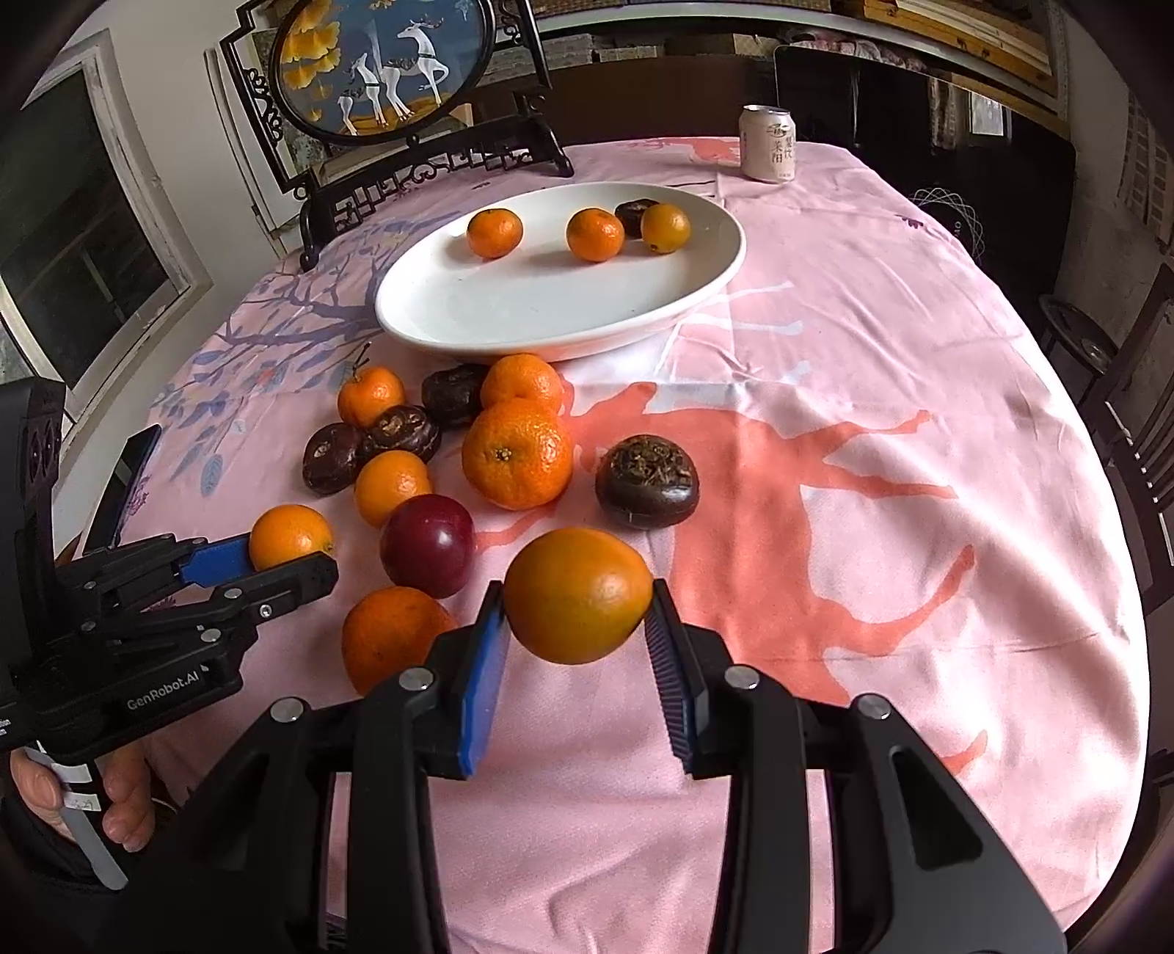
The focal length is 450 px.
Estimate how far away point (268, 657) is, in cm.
16.3
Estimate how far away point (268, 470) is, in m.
0.244
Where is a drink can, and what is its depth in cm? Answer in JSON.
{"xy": [764, 127], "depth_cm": 34.4}
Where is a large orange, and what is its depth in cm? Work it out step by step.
Position in the image: (577, 594)
Edges: (531, 651), (616, 537)
Span in pixels = √((616 - 531)² + (651 - 537)²) = 142 px
Real span ≈ 3.5 cm
Distance = focal length · real span / span in pixels = 450 · 3.5 / 142 = 11.1 cm
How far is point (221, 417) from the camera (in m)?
0.303
